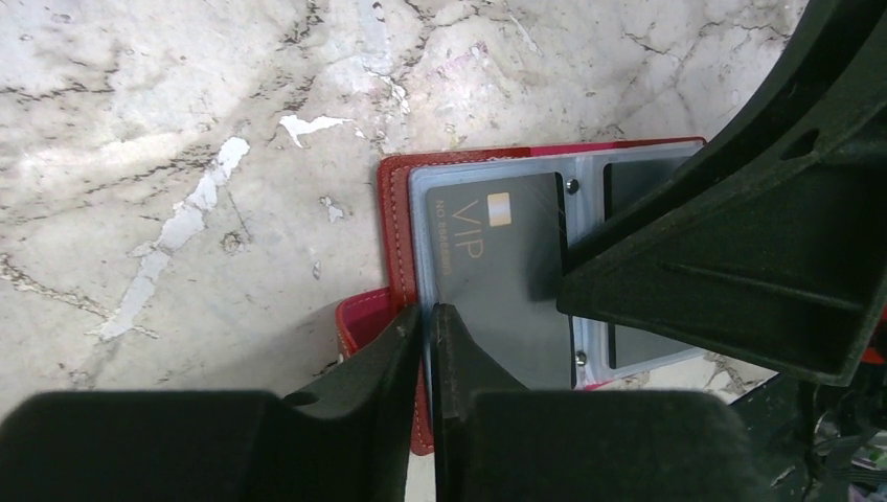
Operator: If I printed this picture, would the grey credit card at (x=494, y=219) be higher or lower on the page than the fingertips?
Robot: Higher
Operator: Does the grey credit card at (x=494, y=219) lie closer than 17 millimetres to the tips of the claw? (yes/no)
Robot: No
